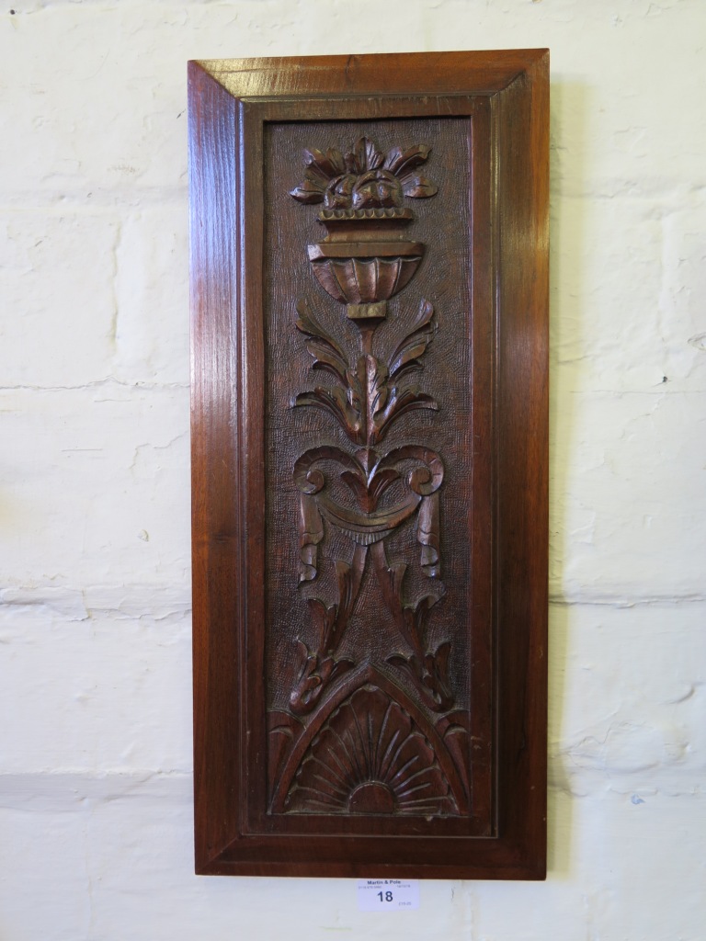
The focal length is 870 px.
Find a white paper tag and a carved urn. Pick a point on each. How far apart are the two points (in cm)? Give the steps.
White paper tag: pixel (387, 894), depth ≈ 61.6 cm
Carved urn: pixel (364, 222), depth ≈ 59.4 cm
Gap in the image plane ≈ 47.0 cm
Depth gap = 61.6 - 59.4 = 2.2 cm
Straight-line distance = √(gap in the image plane² + depth gap²) = √(47.0² + 2.2²) = 47.1 cm
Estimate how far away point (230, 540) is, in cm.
60.4
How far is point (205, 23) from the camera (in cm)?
61.0
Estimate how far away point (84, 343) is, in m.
0.625
